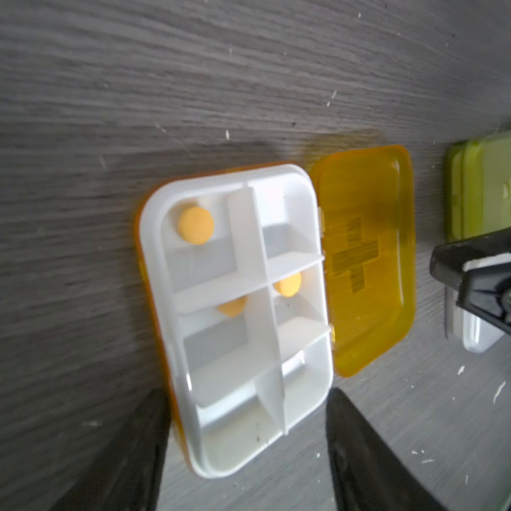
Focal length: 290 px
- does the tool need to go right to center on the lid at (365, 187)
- yes
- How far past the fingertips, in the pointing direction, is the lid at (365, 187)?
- 73 mm from the fingertips.
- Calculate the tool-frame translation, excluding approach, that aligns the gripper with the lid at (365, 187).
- It's 61 mm right and 49 mm up.
